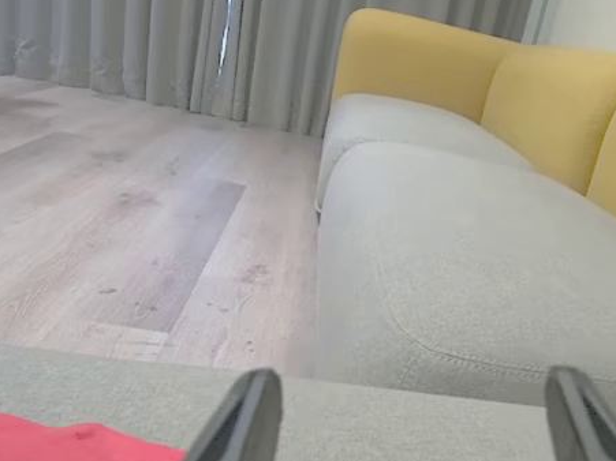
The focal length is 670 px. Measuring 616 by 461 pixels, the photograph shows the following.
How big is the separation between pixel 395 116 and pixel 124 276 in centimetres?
99.5

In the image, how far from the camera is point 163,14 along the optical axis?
3530 millimetres

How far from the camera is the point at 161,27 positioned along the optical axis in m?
3.541

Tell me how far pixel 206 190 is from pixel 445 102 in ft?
3.562

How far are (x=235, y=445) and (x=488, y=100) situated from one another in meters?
2.739

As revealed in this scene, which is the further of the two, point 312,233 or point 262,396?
point 312,233

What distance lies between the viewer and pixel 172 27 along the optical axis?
3.548 meters

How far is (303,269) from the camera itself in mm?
1649

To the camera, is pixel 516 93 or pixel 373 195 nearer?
pixel 373 195

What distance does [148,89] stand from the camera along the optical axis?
3622 millimetres

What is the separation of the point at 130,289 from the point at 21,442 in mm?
1137

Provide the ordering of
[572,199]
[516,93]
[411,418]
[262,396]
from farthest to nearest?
[516,93] > [572,199] > [411,418] > [262,396]

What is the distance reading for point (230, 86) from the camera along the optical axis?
3.613 meters

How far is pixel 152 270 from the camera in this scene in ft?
4.905

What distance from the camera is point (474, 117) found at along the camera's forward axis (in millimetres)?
2711

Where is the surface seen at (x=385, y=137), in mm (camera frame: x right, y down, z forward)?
(193, -225, 1668)

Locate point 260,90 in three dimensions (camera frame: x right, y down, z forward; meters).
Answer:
(-0.225, -0.695, 3.600)

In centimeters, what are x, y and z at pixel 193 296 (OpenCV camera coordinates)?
(-22.9, 13.7, 140.0)

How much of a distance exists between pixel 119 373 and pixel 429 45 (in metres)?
2.511

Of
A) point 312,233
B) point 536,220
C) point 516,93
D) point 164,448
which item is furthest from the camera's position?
point 516,93

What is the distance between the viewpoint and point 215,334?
1241mm

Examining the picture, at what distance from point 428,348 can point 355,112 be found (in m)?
1.627

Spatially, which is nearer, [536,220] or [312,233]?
[536,220]
